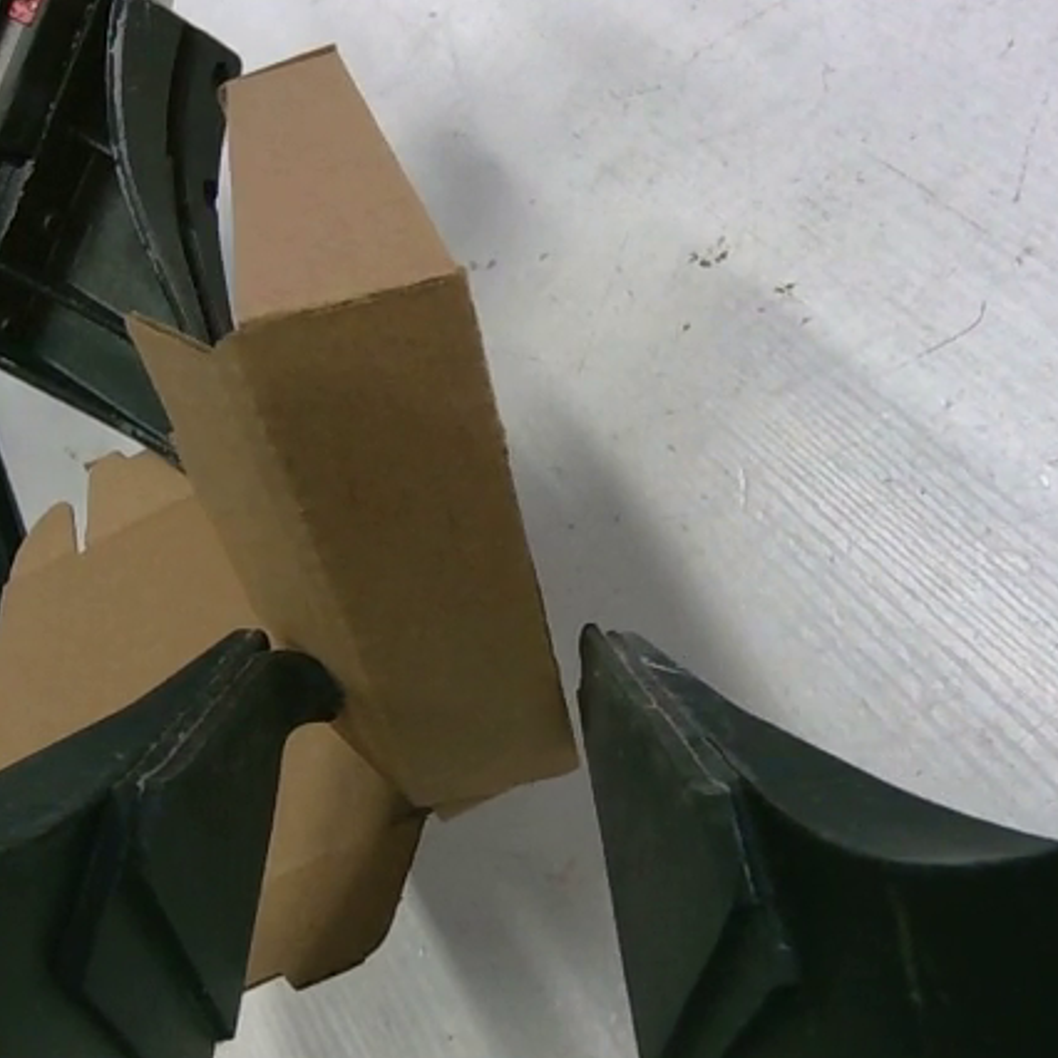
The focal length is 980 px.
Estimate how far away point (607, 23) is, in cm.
33.6
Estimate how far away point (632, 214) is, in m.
0.305
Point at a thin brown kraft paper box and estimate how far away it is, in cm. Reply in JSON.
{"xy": [336, 425], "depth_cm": 11.0}
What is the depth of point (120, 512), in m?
0.257
